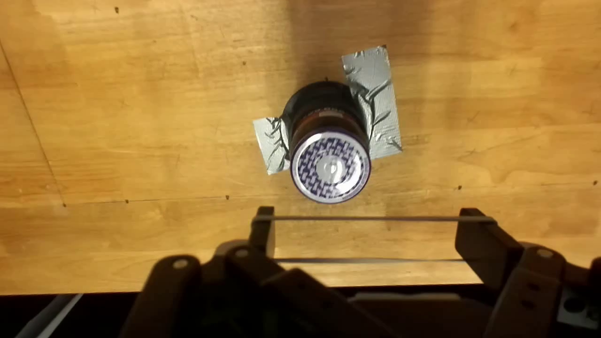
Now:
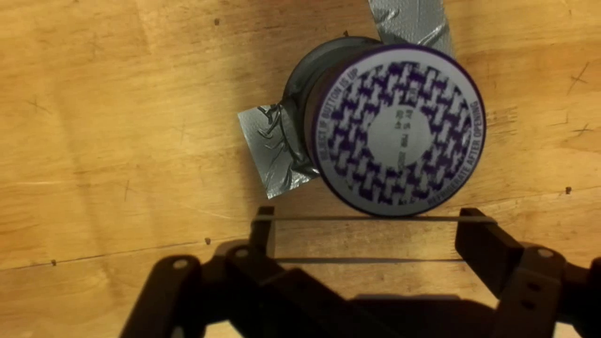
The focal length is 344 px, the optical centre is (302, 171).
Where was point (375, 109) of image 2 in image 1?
[320, 156]
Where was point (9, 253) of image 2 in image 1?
[98, 193]
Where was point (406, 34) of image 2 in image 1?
[364, 83]
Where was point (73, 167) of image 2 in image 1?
[143, 143]
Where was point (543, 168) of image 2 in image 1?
[444, 173]
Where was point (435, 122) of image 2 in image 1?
[348, 164]
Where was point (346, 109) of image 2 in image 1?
[307, 154]
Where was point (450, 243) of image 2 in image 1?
[382, 213]
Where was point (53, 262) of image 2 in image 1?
[126, 200]
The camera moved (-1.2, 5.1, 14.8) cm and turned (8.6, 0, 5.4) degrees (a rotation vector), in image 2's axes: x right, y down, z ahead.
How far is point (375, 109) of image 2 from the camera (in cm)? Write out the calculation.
In image 1: (320, 156)
Lens distortion: small
With the camera's turn undone = (320, 156) rotated by (-8.6, 0, -5.4) degrees = (321, 206)
Shift in y = 206 - 109 = 97 px
Pixels from centre = 206 - 171 = 35 px
Depth = (focal length × move down - pixels from centre × move ahead) / shift = (344 × 5.1 - 35 × 14.8) / 97 = (1754.4 - 518) / 97 = 1236.4 / 97 = 12.7 cm
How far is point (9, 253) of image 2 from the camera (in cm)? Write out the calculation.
In image 1: (98, 193)
Lens distortion: small
With the camera's turn undone = (98, 193) rotated by (-8.6, 0, -5.4) degrees = (98, 266)
Shift in x = 98 - 9 = 89 px
Pixels from centre = 98 - 302 = -204 px
Depth = (focal length × move right - pixels from centre × move ahead) / shift = (344 × (-1.2) - (-204) × 14.8) / 89 = (-412.8 - (-3019.2)) / 89 = 2606.4 / 89 = 29.3 cm
